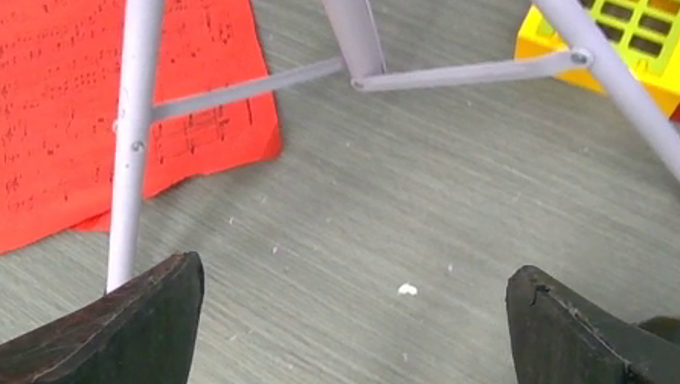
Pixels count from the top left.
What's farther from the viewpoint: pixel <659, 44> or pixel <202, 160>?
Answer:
pixel <202, 160>
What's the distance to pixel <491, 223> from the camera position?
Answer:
37.5 cm
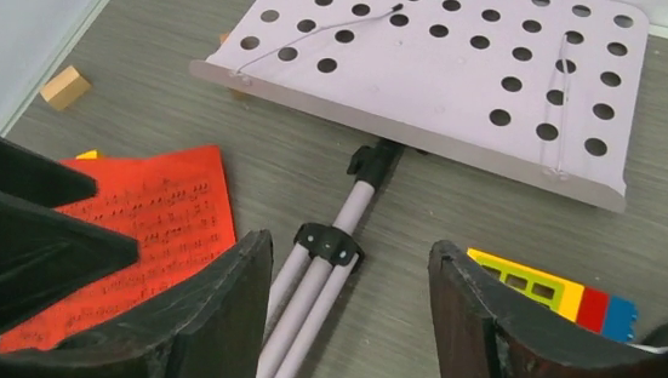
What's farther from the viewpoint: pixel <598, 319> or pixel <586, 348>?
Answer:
pixel <598, 319>
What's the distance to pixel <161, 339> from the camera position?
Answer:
7.4 cm
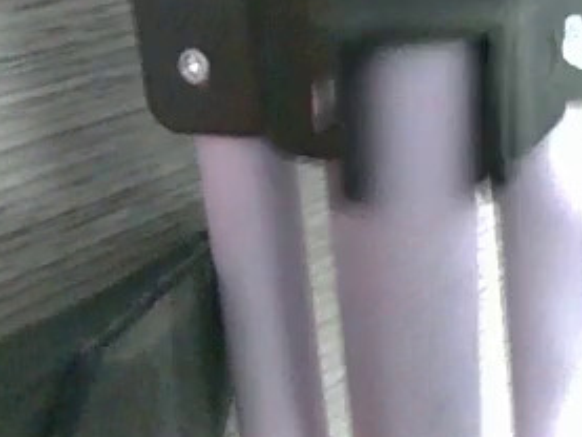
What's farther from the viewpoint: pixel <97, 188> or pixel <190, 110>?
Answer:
pixel <97, 188>
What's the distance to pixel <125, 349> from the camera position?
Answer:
10.4 cm
